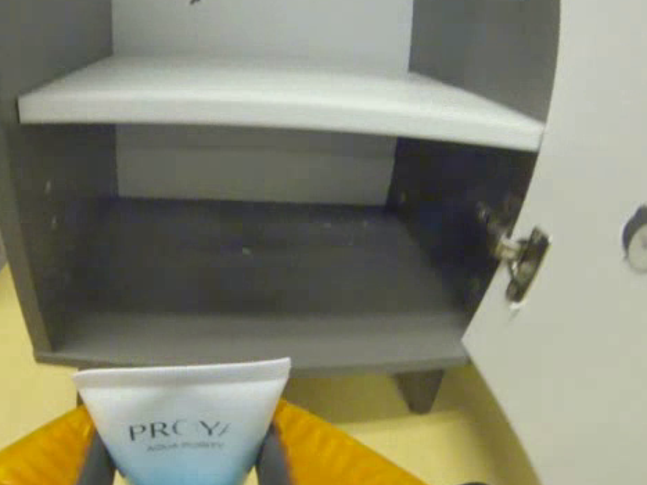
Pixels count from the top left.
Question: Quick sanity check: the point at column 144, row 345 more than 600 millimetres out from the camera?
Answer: no

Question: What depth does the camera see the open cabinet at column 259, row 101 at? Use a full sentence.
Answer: The camera is separated from the open cabinet at column 259, row 101 by 245 millimetres.

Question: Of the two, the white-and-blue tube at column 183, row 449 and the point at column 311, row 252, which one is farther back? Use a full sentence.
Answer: Comparing the white-and-blue tube at column 183, row 449 with the point at column 311, row 252, the object at greater depth is the point at column 311, row 252.

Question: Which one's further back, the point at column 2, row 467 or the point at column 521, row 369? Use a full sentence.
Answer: Between the point at column 521, row 369 and the point at column 2, row 467, the one that lies farther from the camera is the point at column 521, row 369.

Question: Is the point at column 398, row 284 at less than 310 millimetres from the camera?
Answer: no

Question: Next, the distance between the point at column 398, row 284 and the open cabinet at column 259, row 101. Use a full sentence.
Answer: Taking depth into account, the point at column 398, row 284 and the open cabinet at column 259, row 101 are 252 millimetres apart.

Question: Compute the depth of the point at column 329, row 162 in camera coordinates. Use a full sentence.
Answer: The point at column 329, row 162 is at a depth of 568 millimetres.

